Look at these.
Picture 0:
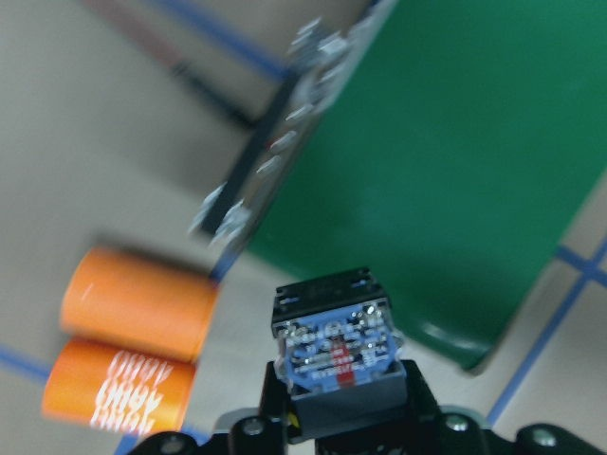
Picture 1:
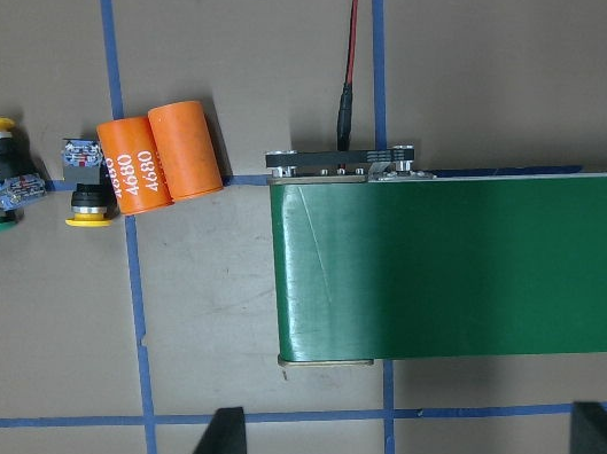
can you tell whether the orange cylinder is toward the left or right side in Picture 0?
Left
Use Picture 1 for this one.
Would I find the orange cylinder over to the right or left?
Left
